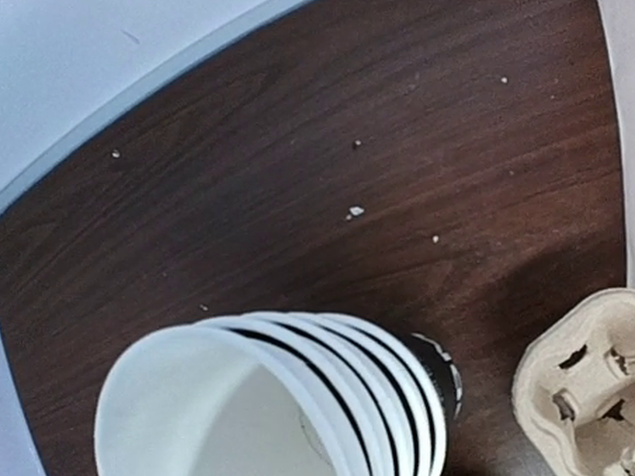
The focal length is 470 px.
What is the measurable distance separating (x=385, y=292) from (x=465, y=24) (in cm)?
20.3

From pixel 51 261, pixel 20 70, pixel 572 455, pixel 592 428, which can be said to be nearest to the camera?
pixel 572 455

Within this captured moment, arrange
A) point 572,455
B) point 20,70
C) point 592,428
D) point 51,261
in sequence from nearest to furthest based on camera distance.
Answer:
point 572,455 → point 592,428 → point 20,70 → point 51,261

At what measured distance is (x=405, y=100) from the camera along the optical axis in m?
0.32

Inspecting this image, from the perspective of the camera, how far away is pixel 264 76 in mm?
348

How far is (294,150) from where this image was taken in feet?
1.08

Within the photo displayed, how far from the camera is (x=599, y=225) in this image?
0.27 metres

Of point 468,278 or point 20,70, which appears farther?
point 20,70

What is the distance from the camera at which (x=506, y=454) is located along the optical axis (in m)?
0.26

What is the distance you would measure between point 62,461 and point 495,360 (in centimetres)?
37.4

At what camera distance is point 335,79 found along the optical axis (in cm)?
33.2

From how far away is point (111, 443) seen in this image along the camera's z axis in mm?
125

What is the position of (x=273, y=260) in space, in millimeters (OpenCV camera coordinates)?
(-30, 15, 322)

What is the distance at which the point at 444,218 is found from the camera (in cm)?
29.5

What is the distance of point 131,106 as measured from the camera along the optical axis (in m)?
0.38

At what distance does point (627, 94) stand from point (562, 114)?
0.05 metres

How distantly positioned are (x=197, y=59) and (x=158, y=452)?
32.6 centimetres

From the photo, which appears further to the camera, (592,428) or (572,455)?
(592,428)

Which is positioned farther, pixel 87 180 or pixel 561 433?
pixel 87 180

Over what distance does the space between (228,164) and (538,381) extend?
0.26 meters

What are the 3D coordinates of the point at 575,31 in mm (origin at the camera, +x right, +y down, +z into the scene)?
(183, -156, 289)

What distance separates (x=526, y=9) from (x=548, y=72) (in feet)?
0.18

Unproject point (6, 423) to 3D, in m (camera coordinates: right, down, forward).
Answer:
(-0.318, 0.175, 0.381)
